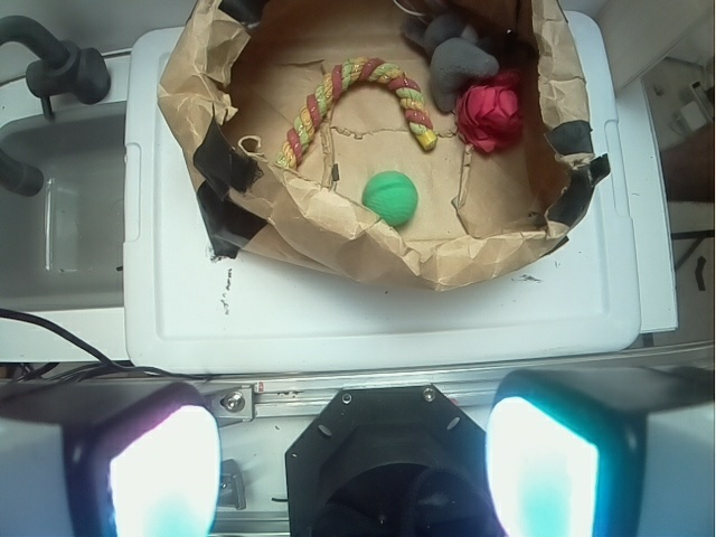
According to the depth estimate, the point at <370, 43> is 11.5 inches from the camera.
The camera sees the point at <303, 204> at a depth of 6.8 inches.
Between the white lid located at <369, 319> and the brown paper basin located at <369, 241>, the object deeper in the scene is the white lid.
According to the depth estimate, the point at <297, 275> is 11.2 inches from the camera.
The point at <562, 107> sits 7.4 inches from the camera.
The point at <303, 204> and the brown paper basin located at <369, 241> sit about 1.4 inches from each other.
